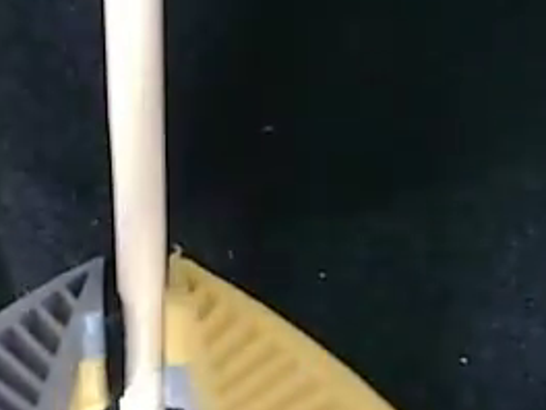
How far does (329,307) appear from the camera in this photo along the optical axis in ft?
0.482

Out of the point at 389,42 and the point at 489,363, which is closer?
the point at 389,42

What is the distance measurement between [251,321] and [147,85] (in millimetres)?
31

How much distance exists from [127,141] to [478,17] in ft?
0.160

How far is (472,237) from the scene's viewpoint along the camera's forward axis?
0.467ft

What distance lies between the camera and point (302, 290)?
14.5 cm

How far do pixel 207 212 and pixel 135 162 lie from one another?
24mm

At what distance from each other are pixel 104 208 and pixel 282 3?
0.128 ft

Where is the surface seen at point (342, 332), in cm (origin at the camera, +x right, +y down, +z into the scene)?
(1.1, 2.0, 14.9)

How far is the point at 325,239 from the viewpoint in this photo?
0.140 metres

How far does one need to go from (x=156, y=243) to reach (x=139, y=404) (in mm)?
25

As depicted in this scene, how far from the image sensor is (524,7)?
0.125 m

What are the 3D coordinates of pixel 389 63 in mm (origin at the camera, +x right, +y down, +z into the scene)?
(16, -19, 127)

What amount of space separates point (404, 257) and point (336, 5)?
0.135ft

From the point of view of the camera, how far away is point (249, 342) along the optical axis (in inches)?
4.39

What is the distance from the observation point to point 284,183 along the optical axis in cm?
13.5

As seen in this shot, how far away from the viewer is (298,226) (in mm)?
139

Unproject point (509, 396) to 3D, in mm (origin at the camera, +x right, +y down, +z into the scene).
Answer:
(38, 30, 159)

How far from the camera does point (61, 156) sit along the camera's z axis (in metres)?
0.129
